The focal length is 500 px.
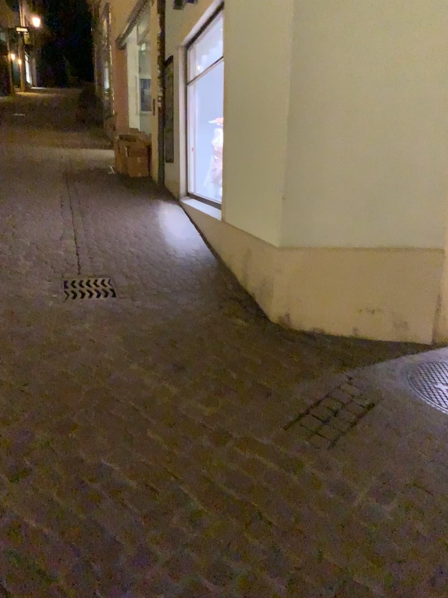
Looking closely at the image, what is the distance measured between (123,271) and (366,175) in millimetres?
2055

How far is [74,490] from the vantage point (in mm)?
1721

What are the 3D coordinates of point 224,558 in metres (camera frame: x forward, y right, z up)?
(1.53, 0.00, -0.82)

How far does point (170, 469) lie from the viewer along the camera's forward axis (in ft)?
6.15

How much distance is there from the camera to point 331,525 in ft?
5.50

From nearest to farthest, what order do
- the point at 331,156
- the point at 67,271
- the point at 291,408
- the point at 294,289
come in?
the point at 291,408, the point at 331,156, the point at 294,289, the point at 67,271

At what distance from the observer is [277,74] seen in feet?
9.73

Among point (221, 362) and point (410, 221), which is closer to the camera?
point (221, 362)

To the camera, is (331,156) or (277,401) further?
(331,156)

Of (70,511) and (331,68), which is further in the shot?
(331,68)

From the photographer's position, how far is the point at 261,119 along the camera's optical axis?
10.5 feet

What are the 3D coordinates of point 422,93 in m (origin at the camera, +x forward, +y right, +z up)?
(2.88, 1.16, 1.15)

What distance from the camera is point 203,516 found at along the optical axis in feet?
5.50

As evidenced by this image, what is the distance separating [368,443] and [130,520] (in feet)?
3.49

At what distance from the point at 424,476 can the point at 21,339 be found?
2149mm

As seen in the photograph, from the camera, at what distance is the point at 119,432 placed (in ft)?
6.73

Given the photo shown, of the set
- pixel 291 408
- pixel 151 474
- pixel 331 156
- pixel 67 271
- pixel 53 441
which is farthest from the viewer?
pixel 67 271

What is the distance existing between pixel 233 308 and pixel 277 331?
415 mm

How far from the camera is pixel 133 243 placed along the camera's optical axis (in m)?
4.84

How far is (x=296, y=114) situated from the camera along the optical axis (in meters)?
2.93

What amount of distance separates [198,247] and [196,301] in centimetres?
136

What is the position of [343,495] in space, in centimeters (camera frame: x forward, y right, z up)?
(182, 44, -74)

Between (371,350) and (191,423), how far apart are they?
138 centimetres
